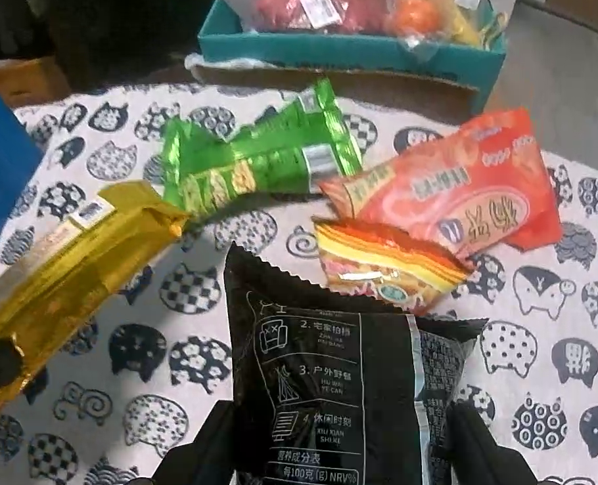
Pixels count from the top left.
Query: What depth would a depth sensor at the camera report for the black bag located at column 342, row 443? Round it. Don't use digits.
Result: eight centimetres
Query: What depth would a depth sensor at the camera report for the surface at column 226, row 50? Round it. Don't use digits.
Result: forty-three centimetres
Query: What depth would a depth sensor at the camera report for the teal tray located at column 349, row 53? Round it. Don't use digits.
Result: forty-one centimetres
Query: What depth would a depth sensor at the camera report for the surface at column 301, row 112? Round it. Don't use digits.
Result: twenty-five centimetres
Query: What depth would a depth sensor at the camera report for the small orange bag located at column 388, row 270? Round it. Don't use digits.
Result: eighteen centimetres
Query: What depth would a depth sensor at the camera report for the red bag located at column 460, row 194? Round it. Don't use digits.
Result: twenty-two centimetres
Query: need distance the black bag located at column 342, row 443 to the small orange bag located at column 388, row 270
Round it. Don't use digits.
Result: twelve centimetres
